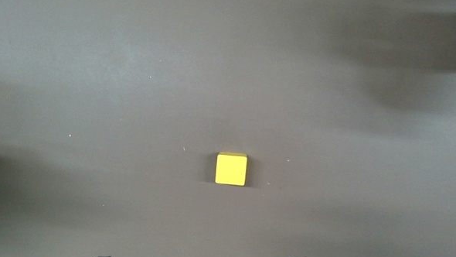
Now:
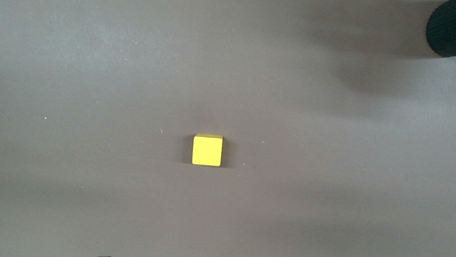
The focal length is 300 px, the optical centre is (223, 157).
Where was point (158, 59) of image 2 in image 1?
[182, 76]
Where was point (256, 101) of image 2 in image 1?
[281, 118]
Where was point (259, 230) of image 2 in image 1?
[284, 253]
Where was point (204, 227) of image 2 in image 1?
[226, 248]
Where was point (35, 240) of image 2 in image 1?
out of view
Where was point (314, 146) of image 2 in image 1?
[343, 165]
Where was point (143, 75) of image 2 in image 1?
[167, 92]
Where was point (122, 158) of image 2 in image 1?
[144, 176]
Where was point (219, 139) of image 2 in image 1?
[244, 158]
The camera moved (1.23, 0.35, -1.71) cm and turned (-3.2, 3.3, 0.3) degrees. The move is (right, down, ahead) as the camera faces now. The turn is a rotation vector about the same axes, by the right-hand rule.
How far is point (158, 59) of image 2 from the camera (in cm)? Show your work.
Same point in image 1: (182, 76)
Lens distortion: small
Corrected for the turn = (182, 76) rotated by (3.2, -3.3, -0.3) degrees = (163, 57)
Parallax in x = 163 − 158 = 5 px, too small to triangulate
Depth by eye ≈ 53.9 cm
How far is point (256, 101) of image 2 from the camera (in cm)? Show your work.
Same point in image 1: (281, 118)
Lens distortion: small
Corrected for the turn = (281, 118) rotated by (3.2, -3.3, -0.3) degrees = (263, 101)
Parallax in x = 263 − 256 = 7 px, too small to triangulate
Depth by eye ≈ 55.3 cm
